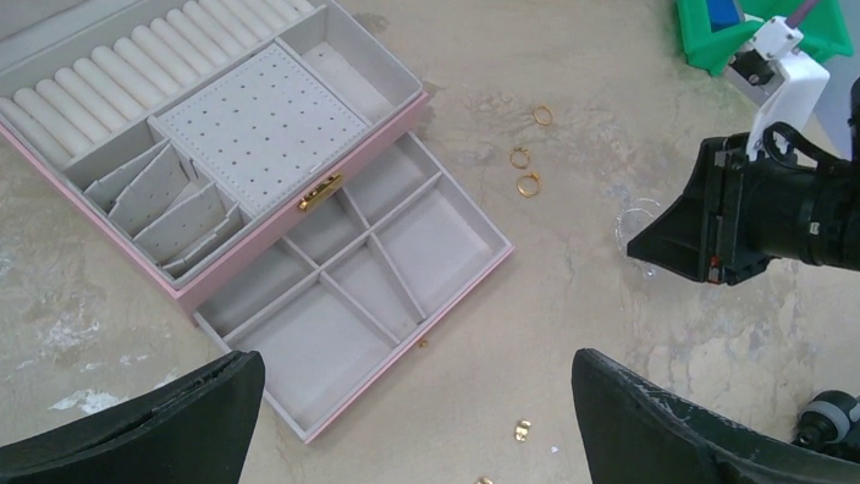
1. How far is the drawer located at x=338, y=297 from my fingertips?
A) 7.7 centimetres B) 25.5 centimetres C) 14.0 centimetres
B)
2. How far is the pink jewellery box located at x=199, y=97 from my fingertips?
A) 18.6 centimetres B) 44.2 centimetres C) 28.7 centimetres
C)
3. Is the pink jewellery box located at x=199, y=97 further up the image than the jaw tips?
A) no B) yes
B)
